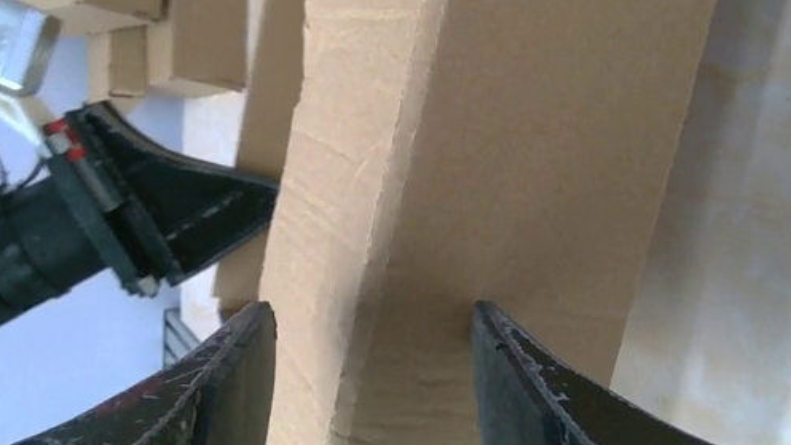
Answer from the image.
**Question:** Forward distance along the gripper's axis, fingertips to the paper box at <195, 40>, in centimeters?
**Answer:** 37.6 cm

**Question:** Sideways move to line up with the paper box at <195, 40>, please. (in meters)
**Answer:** left: 0.149 m

